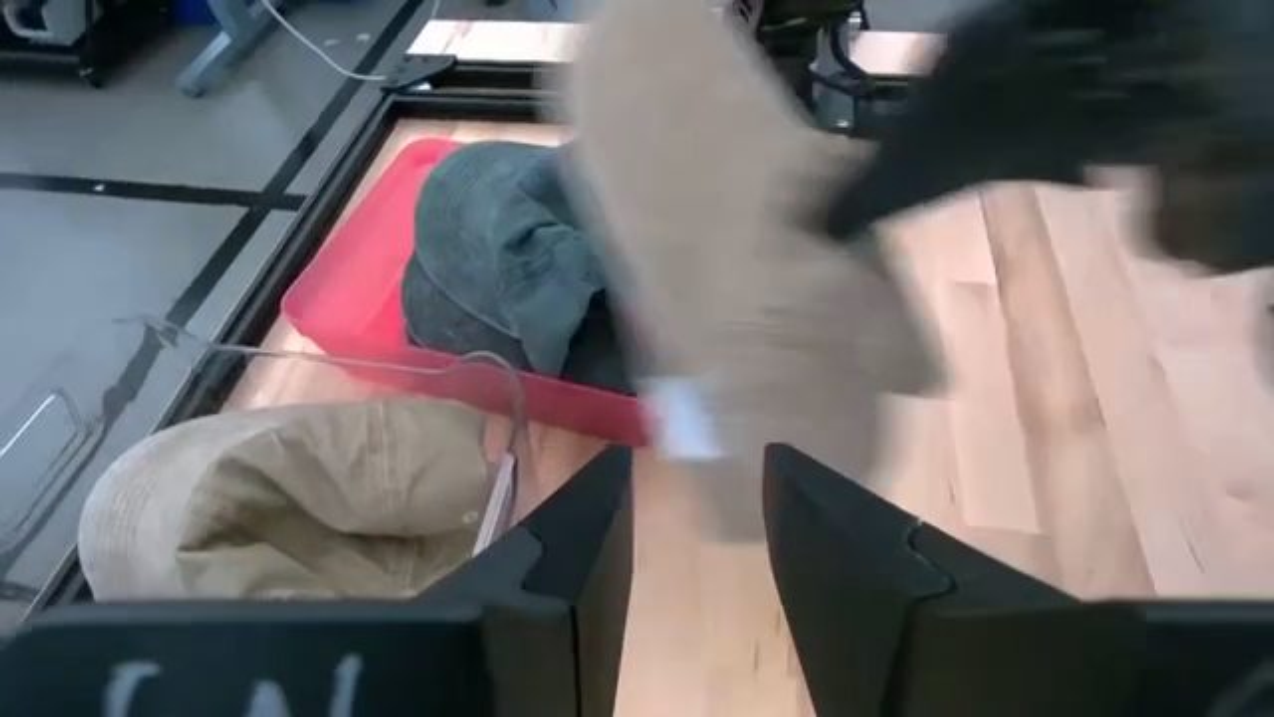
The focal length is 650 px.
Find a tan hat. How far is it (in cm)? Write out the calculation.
Location: (299, 500)
Edge pixels: (88, 500), (488, 497)
Size in the image = √((488 − 88)² + (500 − 497)²) = 400 px
True size ≈ 18.8 cm
Distance from the camera = focal length × true size ÷ size in the image = 650 × 18.8 ÷ 400 = 30.6 cm
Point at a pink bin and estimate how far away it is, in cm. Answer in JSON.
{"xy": [343, 309], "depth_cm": 44.0}
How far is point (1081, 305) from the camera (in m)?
0.455
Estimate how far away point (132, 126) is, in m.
2.151
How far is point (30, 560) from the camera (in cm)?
35.9
